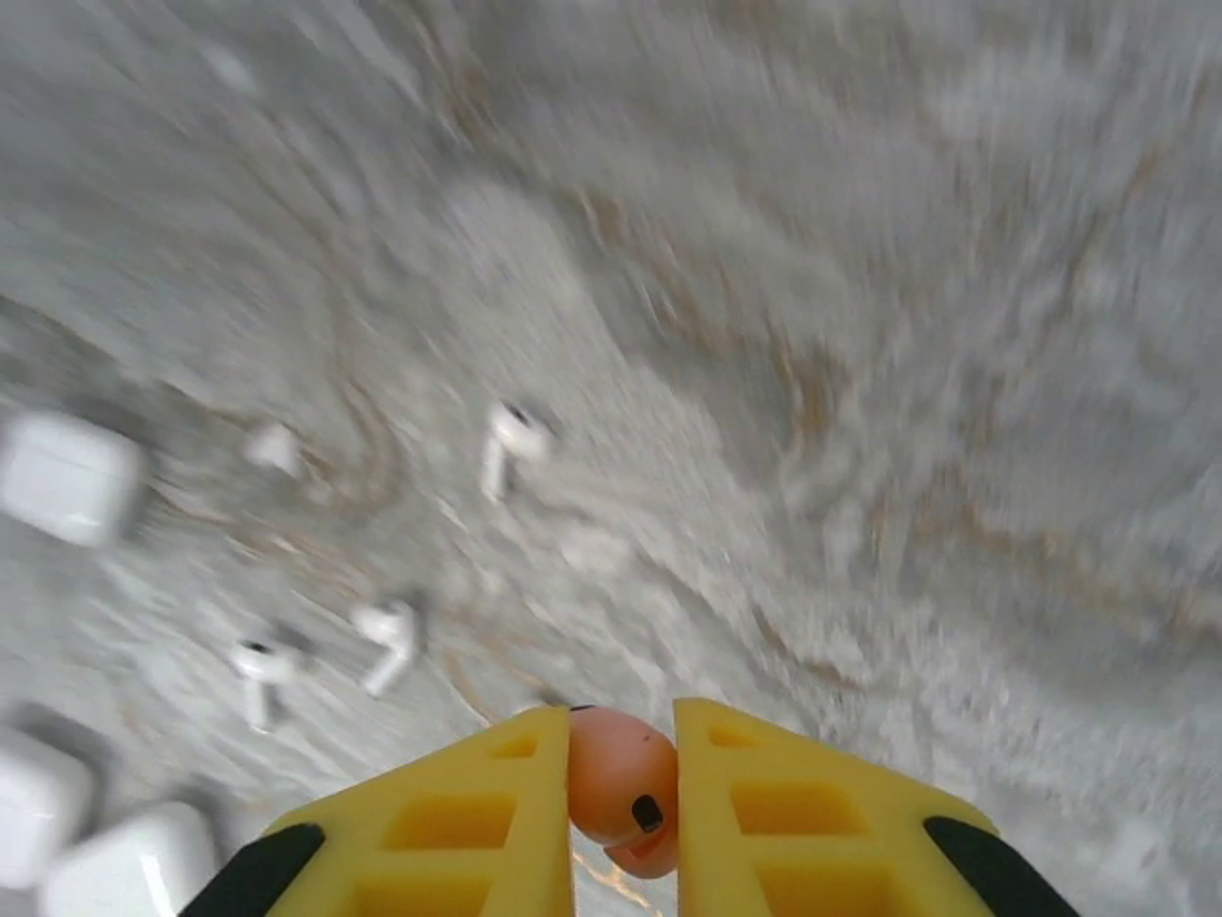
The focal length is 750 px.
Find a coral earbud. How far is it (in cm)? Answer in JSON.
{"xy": [621, 763], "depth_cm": 8.4}
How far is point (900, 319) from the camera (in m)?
0.239
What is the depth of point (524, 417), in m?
0.256
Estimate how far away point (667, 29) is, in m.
0.281
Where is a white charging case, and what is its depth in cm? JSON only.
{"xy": [149, 864], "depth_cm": 24.1}
